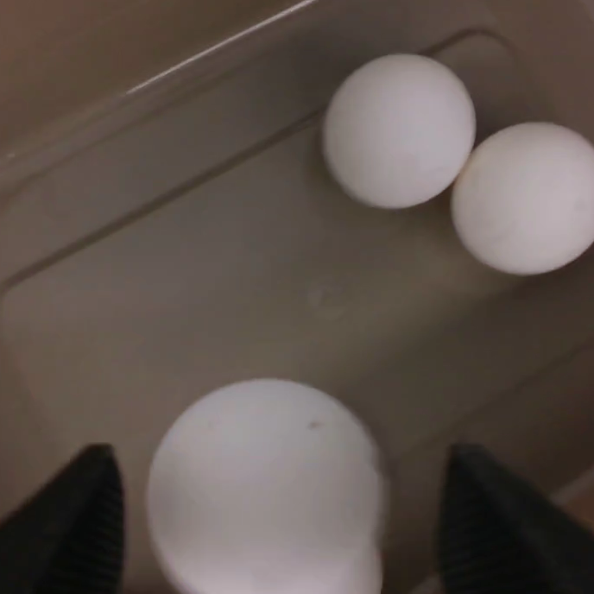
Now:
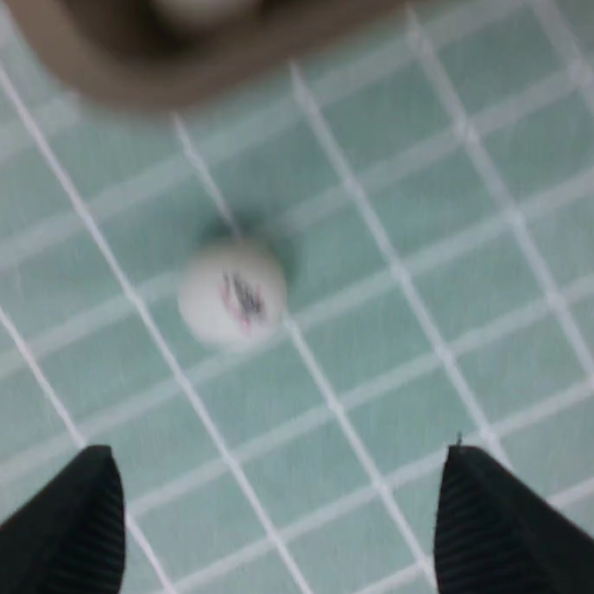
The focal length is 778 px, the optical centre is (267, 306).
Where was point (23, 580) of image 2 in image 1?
on the gripper
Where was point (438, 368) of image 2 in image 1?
out of view
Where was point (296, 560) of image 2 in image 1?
out of view
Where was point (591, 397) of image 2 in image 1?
out of view
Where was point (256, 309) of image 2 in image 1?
out of view
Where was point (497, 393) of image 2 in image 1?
out of view
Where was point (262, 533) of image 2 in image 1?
out of view
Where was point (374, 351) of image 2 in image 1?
out of view
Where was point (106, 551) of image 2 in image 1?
on the gripper
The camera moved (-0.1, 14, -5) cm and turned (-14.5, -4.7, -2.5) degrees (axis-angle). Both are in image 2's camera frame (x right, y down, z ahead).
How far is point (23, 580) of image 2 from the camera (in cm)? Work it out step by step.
Match in image 1: it moves with the camera, so can't triangulate
Depth ~ 7.8 cm
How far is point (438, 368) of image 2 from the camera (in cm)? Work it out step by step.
Match in image 1: out of view, so can't triangulate
Depth ~ 32.0 cm
